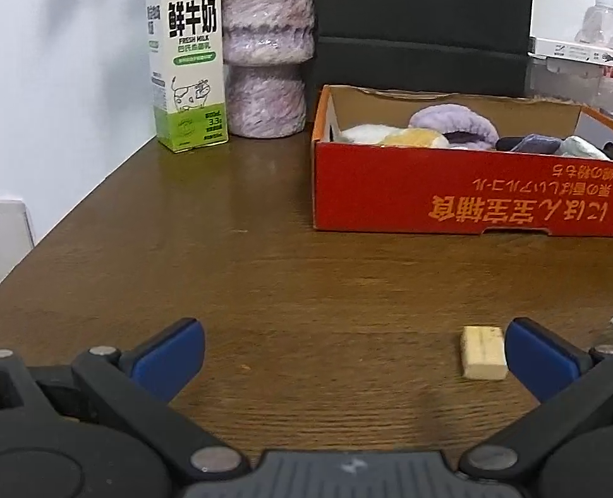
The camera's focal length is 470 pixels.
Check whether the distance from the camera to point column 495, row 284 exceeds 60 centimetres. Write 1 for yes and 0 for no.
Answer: 0
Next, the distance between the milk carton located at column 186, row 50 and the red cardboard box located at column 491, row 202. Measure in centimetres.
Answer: It's about 36.3 centimetres.
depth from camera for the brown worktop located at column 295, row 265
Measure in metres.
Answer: Estimated at 0.322 metres.
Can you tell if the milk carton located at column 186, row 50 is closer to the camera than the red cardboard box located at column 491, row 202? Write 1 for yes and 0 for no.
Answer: 0
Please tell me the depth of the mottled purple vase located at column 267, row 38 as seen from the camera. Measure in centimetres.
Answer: That's 49.9 centimetres.
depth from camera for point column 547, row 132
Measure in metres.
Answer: I'd estimate 0.519 metres.
